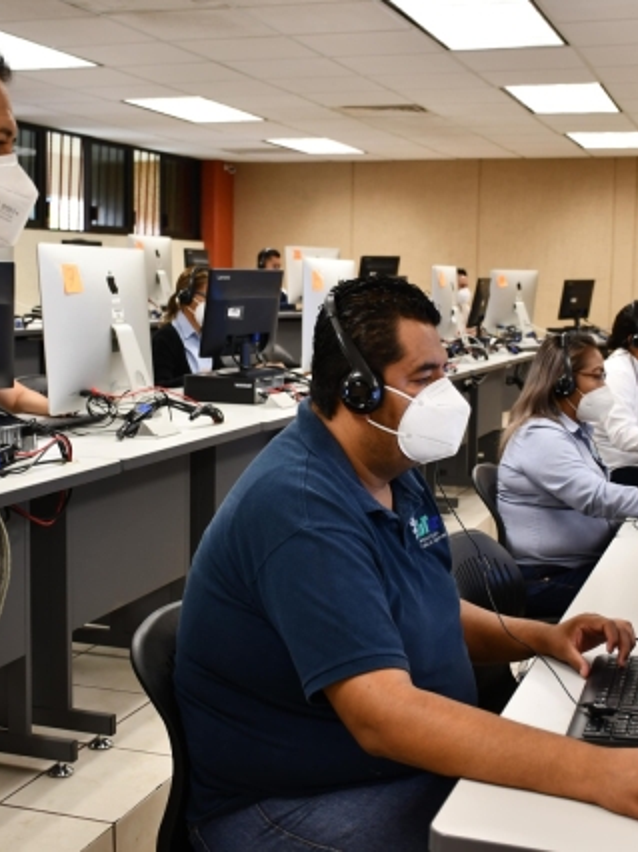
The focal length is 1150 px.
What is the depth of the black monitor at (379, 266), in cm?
869.5
